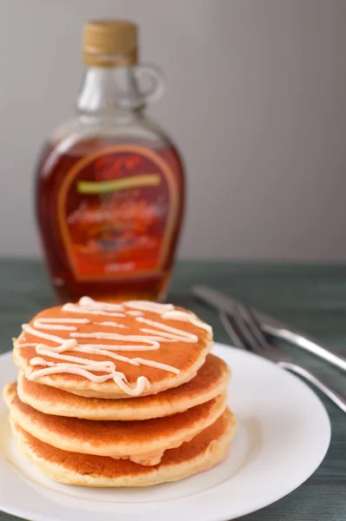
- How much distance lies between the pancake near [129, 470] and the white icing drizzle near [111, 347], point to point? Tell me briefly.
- I'd say 6.0 cm.
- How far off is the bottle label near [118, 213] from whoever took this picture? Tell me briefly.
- It's roughly 75.5 cm from the lens.
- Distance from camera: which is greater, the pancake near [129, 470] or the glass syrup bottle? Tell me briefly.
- The glass syrup bottle.
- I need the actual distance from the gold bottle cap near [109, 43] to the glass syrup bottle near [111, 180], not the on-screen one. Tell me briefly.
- Roughly 8.7 cm.
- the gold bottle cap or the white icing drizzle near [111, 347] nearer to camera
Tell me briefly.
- the white icing drizzle
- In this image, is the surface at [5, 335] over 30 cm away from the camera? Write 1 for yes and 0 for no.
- 1
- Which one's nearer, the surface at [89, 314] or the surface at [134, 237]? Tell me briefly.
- Pretty sure it's the surface at [89, 314].
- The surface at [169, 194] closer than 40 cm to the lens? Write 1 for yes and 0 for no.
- 0
